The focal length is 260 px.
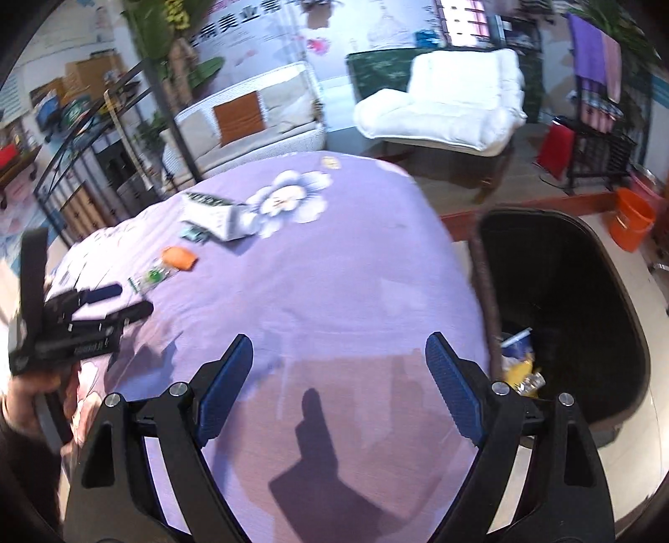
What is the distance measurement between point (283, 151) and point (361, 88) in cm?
108.5

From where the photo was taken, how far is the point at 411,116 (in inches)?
39.95

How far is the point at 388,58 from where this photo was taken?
1508mm

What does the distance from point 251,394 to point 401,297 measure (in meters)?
0.127

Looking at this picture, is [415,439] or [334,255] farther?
[334,255]

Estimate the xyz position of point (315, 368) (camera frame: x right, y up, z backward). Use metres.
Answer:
(-0.016, -0.065, -0.162)

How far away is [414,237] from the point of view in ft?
0.758

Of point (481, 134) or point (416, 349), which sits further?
point (481, 134)

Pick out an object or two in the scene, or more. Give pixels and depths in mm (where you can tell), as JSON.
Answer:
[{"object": "carton", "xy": [213, 214], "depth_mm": 300}, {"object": "black bin", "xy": [585, 317]}, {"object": "white armchair", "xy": [451, 103], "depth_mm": 1207}, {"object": "orange bucket", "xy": [631, 222]}, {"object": "wicker sofa", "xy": [279, 145], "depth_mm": 1227}]

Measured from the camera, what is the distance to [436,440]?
112 millimetres

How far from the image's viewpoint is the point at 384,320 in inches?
6.92

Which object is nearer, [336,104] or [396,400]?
[396,400]

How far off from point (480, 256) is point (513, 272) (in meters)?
0.166

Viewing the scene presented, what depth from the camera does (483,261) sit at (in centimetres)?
23.9

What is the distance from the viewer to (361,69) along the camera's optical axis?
1599 mm

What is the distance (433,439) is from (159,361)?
246 mm

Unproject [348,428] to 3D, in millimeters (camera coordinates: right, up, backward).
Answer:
(5, -91, -129)

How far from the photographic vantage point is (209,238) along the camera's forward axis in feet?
1.135
